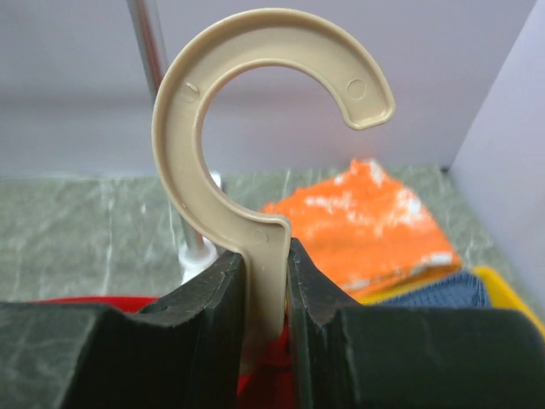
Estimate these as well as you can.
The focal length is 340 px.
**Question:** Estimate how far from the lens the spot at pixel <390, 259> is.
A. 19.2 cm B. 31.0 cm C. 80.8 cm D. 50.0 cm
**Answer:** D

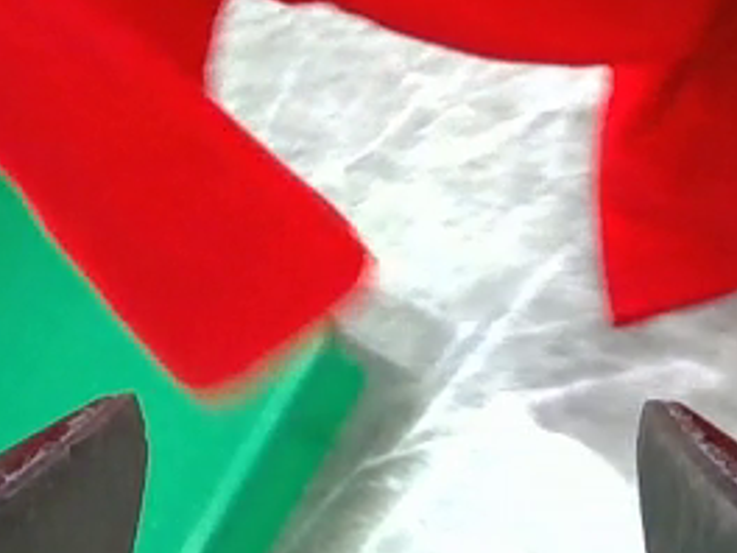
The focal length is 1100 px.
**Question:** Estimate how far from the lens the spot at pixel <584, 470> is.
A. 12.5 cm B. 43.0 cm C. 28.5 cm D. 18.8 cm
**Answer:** B

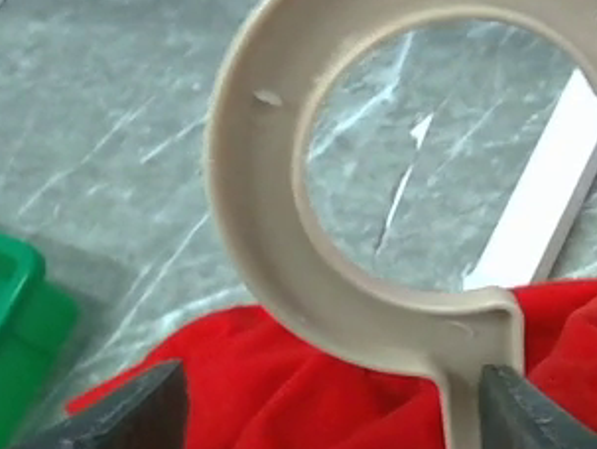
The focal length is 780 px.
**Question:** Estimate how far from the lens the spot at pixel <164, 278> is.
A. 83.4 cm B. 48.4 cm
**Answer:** B

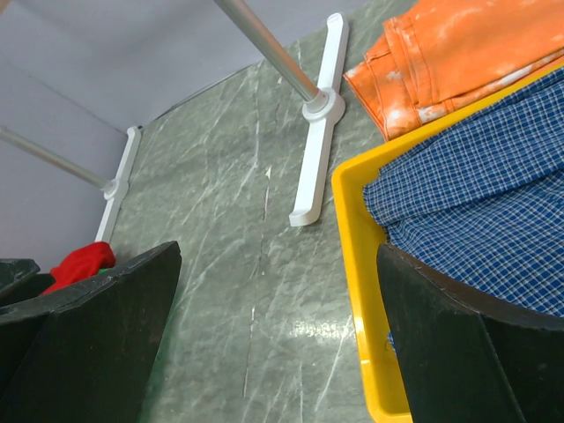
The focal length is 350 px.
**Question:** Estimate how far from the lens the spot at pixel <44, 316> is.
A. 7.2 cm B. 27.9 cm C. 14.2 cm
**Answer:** A

